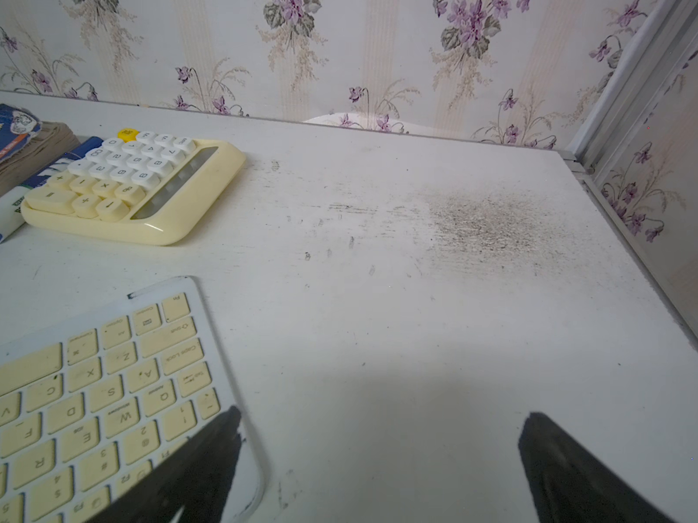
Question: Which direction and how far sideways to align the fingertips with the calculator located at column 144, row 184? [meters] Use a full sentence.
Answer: Measured left/right from the fingertips, the calculator located at column 144, row 184 sits 0.195 m to the left.

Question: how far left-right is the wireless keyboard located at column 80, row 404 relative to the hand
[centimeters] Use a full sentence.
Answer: The sideways correction needed to align the end effector with the wireless keyboard located at column 80, row 404 is 15.8 cm to the left.

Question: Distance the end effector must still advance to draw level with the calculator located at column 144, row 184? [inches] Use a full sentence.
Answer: The fingertips would draw level with the calculator located at column 144, row 184 after a forward move of 7.1 in.

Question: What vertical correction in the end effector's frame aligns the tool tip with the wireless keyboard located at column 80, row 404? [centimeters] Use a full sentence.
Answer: The up/down offset of the wireless keyboard located at column 80, row 404 from the tool axis, in the gripper's own frame, is 4.6 cm down.

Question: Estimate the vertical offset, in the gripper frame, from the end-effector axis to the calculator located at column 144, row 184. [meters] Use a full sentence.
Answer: The TCP, moving up or down in the gripper frame to center on the calculator located at column 144, row 184, needs to go 0.032 m up.

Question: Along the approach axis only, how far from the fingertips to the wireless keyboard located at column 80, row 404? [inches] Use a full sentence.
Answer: The gripper's remaining advance to be level with the wireless keyboard located at column 80, row 404 is 1.7 in.

